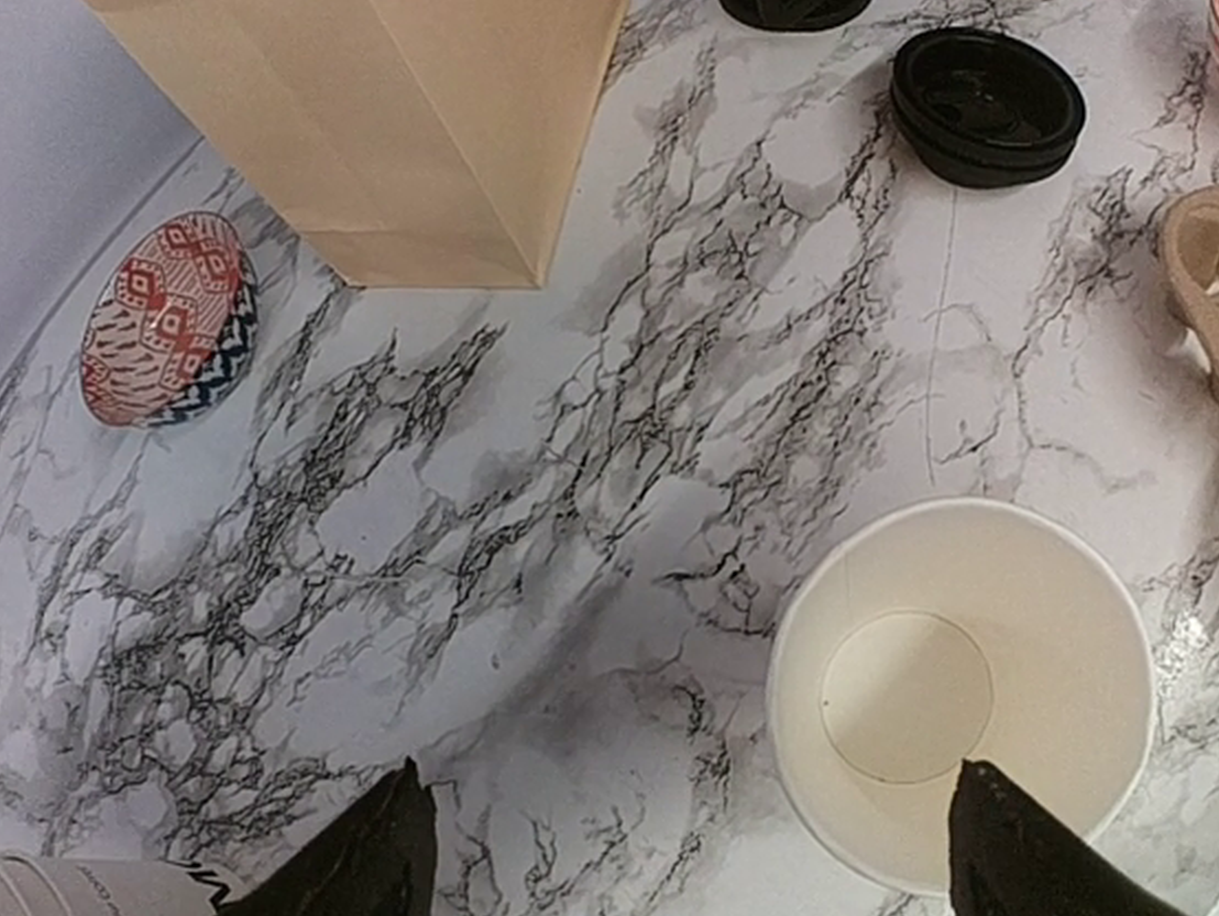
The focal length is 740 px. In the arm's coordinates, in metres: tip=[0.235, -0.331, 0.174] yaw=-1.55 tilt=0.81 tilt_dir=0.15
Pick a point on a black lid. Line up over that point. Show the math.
Black lid: pixel (989, 108)
Spot straight below the gripper: (754, 746)
Gap right in the picture ≈ 0.122 m
Gap up in the picture ≈ 0.259 m
Picture right, in the arm's axes = (cos(yaw), sin(yaw)) = (cos(-1.55), sin(-1.55)) = (0.021, -1.000)
Picture up, in the arm's axes = (-sin(yaw), cos(yaw)) = (1.000, 0.021)
Move = gap right · picture right + gap up · picture up = 0.122 · (0.021, -1.000) + 0.259 · (1.000, 0.021) = (0.262, -0.117) m
Goal = tip + move = (0.235, -0.331) + (0.262, -0.117) = (0.497, -0.448) m
Distance to move = √(0.262² + (-0.117)²) = 0.287 m
Lined up before the move (within 0.02 m)? 0.287 ≥ 0.02, so no
